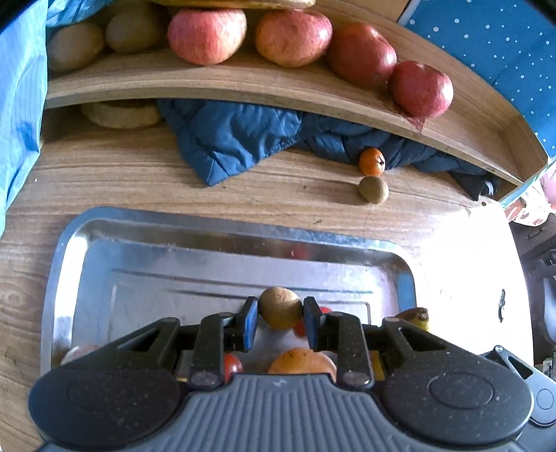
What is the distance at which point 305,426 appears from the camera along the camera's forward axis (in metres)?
0.042

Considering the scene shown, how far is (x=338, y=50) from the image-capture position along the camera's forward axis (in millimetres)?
181

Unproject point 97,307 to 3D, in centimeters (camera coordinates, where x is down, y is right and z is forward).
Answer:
(5.0, -13.1, 14.8)

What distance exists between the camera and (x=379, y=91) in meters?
0.218

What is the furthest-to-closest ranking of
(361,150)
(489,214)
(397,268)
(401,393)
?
(489,214) → (361,150) → (397,268) → (401,393)

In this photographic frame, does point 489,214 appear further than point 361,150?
Yes

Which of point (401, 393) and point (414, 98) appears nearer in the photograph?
point (401, 393)

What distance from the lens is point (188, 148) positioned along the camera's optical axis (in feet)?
0.658

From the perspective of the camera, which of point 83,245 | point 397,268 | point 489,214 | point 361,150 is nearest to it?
point 83,245

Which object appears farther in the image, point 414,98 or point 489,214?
point 489,214

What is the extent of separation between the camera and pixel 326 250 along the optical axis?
199mm

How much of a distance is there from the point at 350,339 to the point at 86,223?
0.189 m

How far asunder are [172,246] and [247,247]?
0.056 metres

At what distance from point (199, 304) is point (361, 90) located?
235 mm

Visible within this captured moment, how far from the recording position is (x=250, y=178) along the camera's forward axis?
220 millimetres

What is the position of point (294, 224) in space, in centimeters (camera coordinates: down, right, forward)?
(-1.2, 1.3, 21.3)

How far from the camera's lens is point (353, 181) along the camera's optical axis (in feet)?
0.815

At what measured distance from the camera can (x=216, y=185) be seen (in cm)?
20.9

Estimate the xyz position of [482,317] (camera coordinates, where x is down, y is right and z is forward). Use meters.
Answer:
(0.097, 0.252, 0.231)

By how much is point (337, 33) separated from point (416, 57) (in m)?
0.120

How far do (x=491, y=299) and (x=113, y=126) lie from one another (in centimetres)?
48.2

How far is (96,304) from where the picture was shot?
0.487 feet

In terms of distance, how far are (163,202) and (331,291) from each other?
5.98 inches
